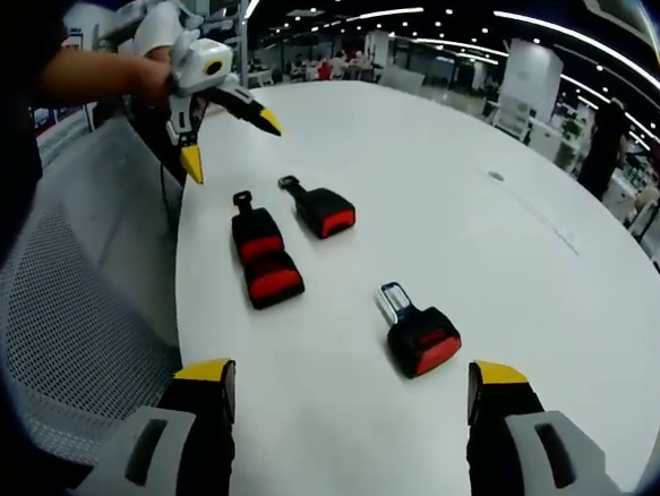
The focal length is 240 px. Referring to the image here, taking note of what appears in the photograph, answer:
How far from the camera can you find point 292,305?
8.78 inches

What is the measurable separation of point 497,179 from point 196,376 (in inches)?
23.32

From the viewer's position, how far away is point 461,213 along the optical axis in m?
0.329

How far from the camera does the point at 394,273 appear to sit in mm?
250

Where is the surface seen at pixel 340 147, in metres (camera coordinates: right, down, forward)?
(0.020, -0.215, 0.486)

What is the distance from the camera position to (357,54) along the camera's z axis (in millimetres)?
4038

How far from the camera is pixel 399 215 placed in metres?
0.320

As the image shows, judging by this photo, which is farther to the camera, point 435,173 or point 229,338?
point 435,173

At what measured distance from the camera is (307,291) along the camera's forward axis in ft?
0.767

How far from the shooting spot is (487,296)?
225 millimetres

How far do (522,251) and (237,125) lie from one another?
798 mm

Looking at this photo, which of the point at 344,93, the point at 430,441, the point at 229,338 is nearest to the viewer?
the point at 430,441

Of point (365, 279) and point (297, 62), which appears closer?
point (365, 279)

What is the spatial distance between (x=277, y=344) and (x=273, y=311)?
3.4cm

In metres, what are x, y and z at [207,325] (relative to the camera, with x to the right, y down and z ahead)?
(-0.119, 0.074, 0.203)

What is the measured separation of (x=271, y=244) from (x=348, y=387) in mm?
157

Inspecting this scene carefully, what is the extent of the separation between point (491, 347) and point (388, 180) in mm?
301

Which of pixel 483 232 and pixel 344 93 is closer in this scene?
pixel 483 232

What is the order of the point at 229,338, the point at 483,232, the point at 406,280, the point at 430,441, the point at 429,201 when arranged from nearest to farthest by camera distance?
the point at 430,441
the point at 229,338
the point at 406,280
the point at 483,232
the point at 429,201

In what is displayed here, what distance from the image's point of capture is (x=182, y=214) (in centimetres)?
32.7

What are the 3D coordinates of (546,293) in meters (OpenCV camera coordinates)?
(0.285, 0.062, 0.218)

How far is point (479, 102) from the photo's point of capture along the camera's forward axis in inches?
140.44

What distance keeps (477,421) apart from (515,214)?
1.342 feet
